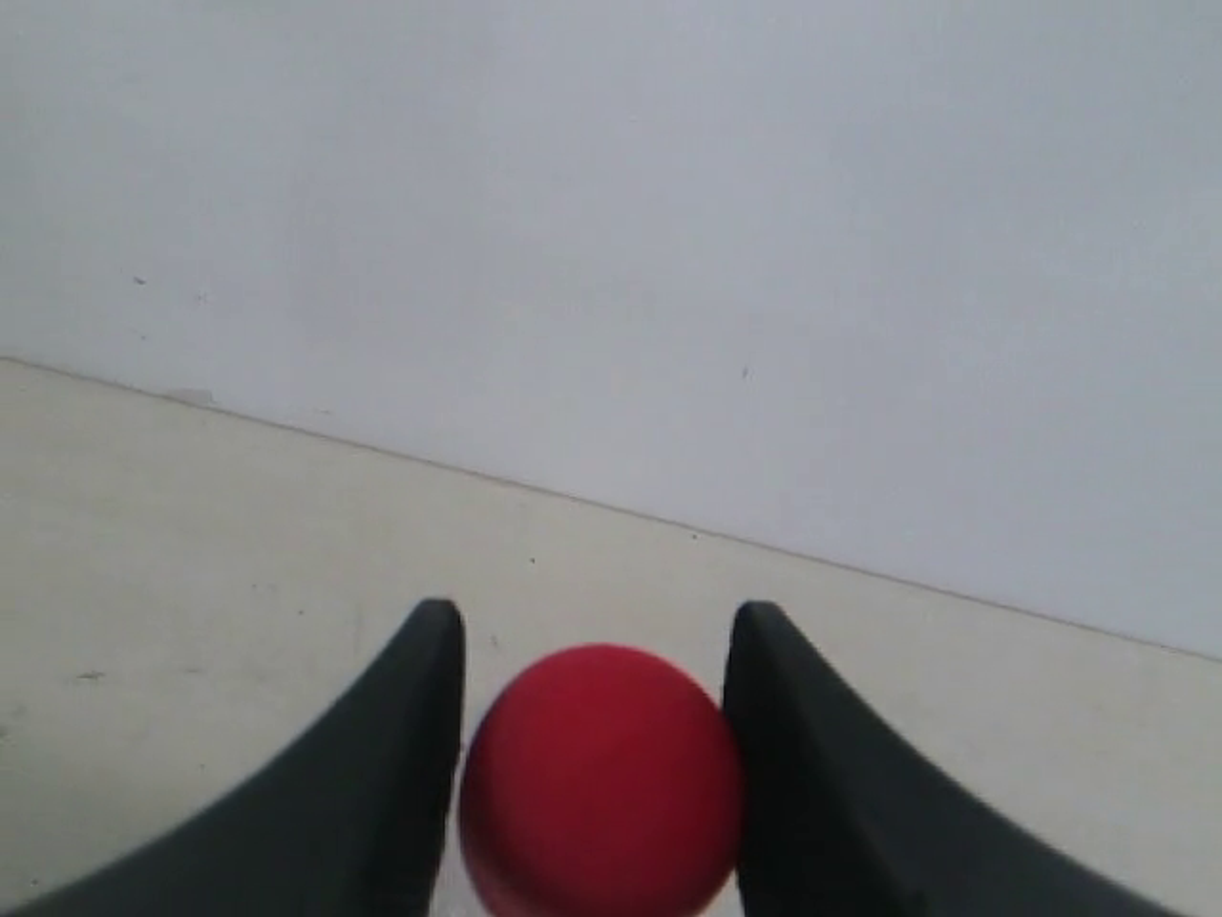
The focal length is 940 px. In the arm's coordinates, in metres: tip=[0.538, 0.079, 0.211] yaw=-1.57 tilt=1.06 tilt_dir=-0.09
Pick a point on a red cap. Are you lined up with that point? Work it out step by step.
Red cap: at (602, 774)
Spot straight below the gripper: (604, 672)
Error right in the image ≈ -0.003 m
Error up in the image ≈ -0.018 m
Image right, in the arm's axes = (cos(yaw), sin(yaw)) = (cos(-1.57), sin(-1.57)) = (0.001, -1.000)
Image up, in the arm's axes = (-sin(yaw), cos(yaw)) = (1.000, 0.001)
Move = error right × image right + error up × image up = -0.003 × (0.001, -1.000) + (-0.018) × (1.000, 0.001) = (-0.018, 0.003) m
Goal = tip + move = (0.538, 0.079) + (-0.018, 0.003) = (0.520, 0.082) m
Distance to move = √((-0.018)² + 0.003²) = 0.018 m
Lined up (within 0.02 m)? 0.018 < 0.02, so yes
